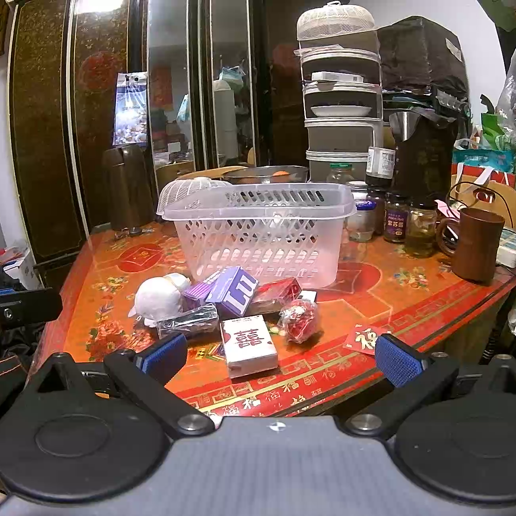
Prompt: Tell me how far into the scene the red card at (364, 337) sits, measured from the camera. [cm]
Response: ~34.1cm

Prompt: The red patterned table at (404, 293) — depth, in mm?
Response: ~421mm

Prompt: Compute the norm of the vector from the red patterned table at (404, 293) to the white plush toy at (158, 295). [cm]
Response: ~35.0cm

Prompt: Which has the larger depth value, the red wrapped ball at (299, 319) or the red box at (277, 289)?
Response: the red box

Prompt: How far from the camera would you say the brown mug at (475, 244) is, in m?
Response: ~0.411m

